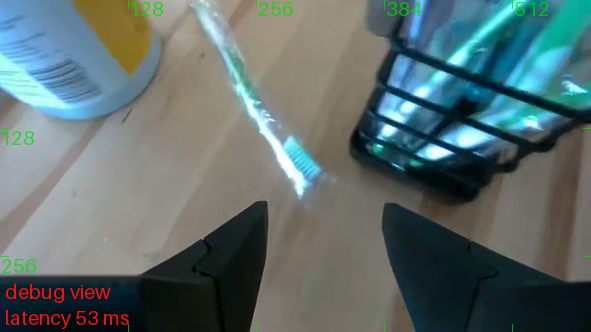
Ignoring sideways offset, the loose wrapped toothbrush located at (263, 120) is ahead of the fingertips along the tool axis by 11.5 centimeters.
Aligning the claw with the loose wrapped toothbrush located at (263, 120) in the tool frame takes 3.4 centimeters to the left and 1.4 centimeters up.
